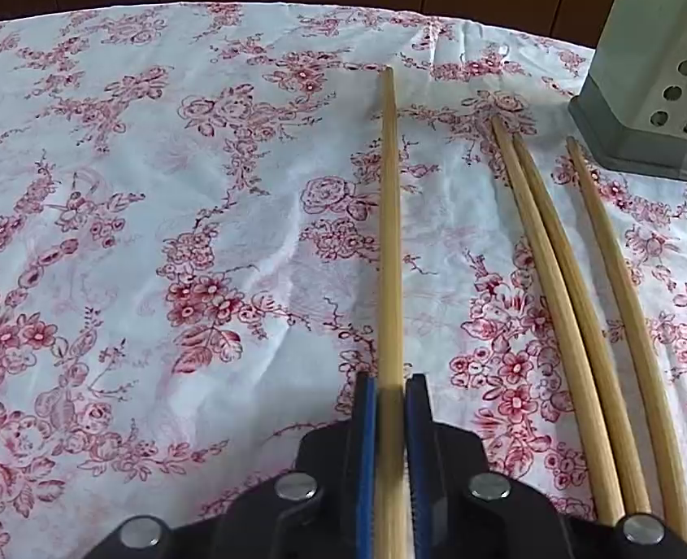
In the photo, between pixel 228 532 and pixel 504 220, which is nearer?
pixel 228 532

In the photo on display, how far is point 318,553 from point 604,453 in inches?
3.44

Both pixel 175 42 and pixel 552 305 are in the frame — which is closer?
pixel 552 305

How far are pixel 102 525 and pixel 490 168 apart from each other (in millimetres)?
180

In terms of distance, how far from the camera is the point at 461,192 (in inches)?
7.05

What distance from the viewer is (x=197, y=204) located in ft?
0.553

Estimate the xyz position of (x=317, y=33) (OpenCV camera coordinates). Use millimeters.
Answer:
(-17, -136, 254)

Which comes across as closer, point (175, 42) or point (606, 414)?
point (606, 414)

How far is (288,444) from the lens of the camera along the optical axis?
0.392 feet

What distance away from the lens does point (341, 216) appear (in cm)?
16.8

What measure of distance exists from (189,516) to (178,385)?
1.40 inches

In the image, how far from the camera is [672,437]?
0.383 ft

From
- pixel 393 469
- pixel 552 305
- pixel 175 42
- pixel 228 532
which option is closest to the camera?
pixel 228 532

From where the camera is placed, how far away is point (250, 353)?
0.135m

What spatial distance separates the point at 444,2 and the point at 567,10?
1.128 feet

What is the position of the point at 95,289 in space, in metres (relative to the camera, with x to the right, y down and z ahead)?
(-0.078, 0.003, 0.144)

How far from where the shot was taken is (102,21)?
265 millimetres

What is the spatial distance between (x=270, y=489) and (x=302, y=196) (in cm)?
11.6

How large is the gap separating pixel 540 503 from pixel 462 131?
6.66 inches

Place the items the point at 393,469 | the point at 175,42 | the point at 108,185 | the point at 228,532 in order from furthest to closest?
1. the point at 175,42
2. the point at 108,185
3. the point at 393,469
4. the point at 228,532

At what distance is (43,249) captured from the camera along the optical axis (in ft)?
0.498

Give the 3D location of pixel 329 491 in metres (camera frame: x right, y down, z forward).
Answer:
(-0.003, 0.035, 0.077)

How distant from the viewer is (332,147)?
0.190m
